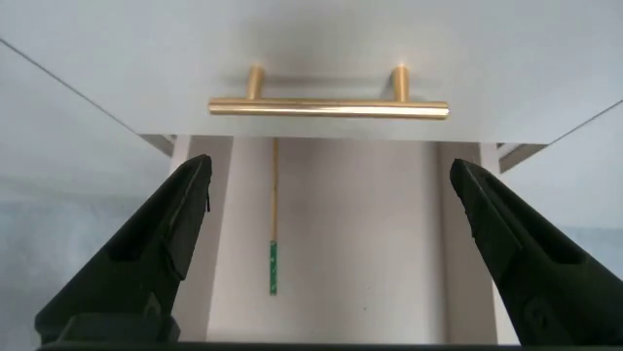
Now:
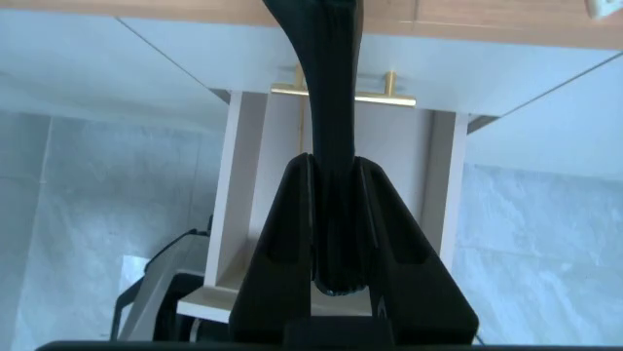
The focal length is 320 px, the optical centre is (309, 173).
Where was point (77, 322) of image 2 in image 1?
out of view
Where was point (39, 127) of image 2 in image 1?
out of view
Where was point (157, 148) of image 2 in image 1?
[108, 230]
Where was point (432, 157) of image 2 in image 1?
[450, 213]
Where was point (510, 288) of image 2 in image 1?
out of view
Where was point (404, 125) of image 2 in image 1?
[406, 175]
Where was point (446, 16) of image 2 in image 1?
out of view
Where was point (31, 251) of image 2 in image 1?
out of view
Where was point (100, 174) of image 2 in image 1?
[34, 266]
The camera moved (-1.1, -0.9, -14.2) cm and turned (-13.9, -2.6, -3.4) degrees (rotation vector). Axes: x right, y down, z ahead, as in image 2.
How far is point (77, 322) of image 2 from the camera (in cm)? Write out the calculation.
Same point in image 1: out of view, so can't triangulate
Depth by eye ≈ 108.2 cm
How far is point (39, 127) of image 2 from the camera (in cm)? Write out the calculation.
Same point in image 1: out of view, so can't triangulate
Depth by eye ≈ 101.7 cm
